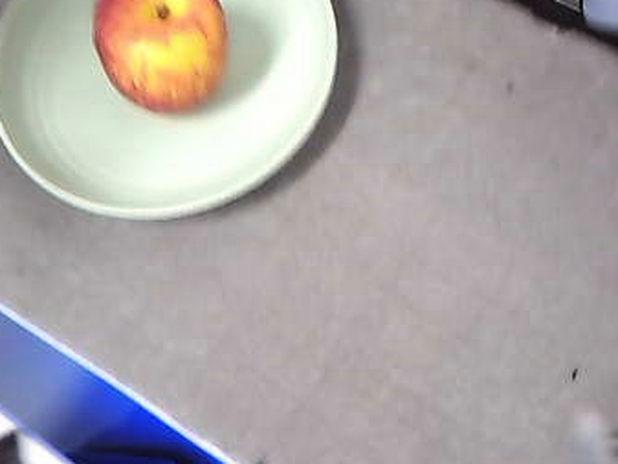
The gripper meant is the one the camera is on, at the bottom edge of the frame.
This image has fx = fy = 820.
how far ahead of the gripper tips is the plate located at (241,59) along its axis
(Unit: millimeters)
386 mm
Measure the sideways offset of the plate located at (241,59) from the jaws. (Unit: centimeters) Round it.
4 cm left
